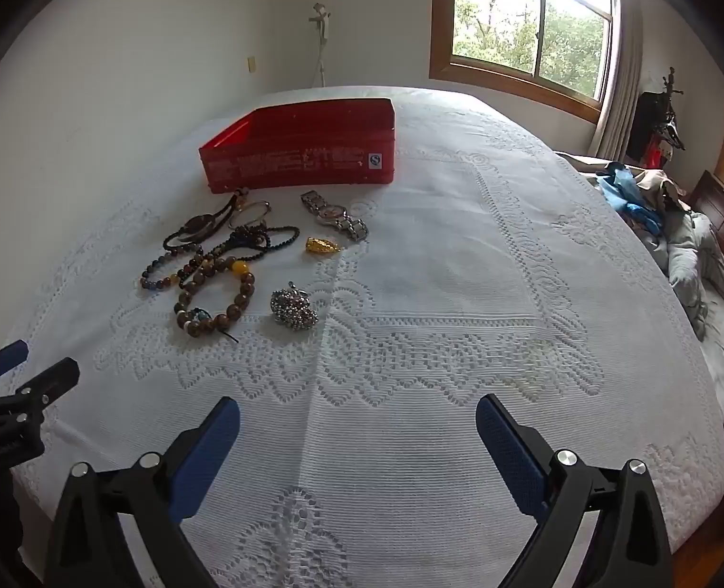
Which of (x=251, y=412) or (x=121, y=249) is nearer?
(x=251, y=412)

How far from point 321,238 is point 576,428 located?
0.248 meters

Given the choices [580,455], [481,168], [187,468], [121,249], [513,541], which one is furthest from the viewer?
[481,168]

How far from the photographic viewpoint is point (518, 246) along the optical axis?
0.246 m

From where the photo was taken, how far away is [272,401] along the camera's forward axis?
154 mm

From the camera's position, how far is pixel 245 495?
11.5 centimetres

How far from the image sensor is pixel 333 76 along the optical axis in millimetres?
1451

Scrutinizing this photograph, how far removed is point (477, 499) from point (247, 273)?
0.218 metres

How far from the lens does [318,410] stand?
0.151 m

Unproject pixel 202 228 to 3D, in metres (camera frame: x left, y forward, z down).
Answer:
(0.173, 0.280, -0.075)

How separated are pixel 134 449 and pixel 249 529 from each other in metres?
0.095

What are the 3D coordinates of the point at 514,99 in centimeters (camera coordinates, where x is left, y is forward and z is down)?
(-106.9, 152.1, -139.4)

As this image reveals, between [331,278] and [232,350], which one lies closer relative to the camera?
[232,350]

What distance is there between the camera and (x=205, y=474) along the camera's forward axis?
68 mm

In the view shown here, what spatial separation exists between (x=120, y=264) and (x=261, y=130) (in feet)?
1.143

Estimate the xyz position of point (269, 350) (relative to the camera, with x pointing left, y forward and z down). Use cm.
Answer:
(6.0, 17.9, 3.6)

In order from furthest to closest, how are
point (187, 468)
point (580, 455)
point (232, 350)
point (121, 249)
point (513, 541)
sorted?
point (121, 249), point (232, 350), point (580, 455), point (513, 541), point (187, 468)

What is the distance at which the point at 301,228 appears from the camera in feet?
0.885

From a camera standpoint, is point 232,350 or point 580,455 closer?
point 580,455

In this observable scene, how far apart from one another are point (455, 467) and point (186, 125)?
1085 mm

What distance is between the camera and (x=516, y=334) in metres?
0.180

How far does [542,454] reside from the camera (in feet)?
0.207

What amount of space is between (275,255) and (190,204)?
197 mm
